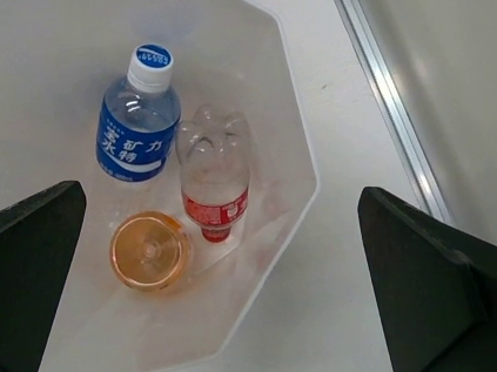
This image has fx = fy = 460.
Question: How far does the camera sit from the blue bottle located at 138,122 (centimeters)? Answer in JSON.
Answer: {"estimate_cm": 33.3}

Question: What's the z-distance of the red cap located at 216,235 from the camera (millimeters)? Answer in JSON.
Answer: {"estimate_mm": 458}

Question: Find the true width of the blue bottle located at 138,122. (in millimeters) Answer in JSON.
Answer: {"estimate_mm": 56}

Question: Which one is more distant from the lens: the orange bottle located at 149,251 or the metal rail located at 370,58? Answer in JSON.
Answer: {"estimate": "metal rail"}

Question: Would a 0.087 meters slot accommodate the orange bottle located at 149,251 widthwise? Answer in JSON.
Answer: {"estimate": true}

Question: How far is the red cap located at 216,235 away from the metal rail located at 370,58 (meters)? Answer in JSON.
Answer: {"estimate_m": 0.273}

